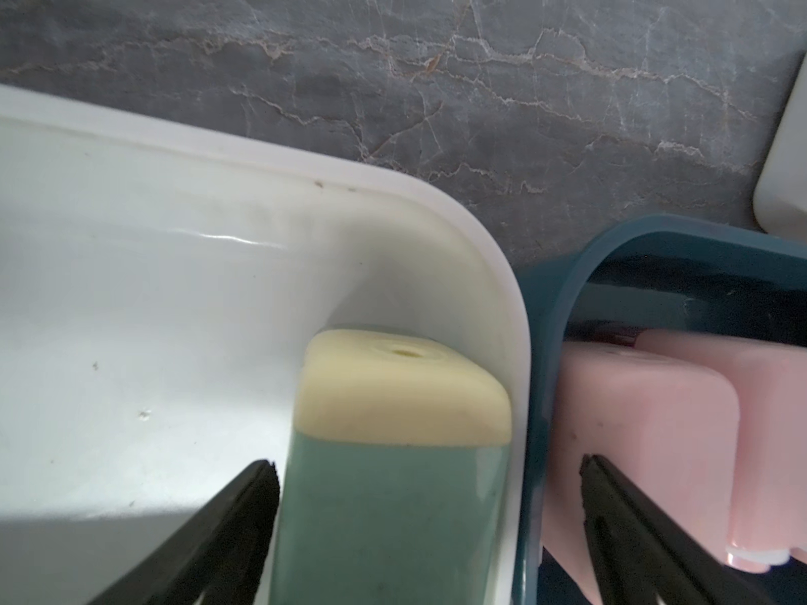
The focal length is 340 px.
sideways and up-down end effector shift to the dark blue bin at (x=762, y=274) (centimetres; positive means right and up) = +16.0, +2.3
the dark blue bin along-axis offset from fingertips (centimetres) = 8.8
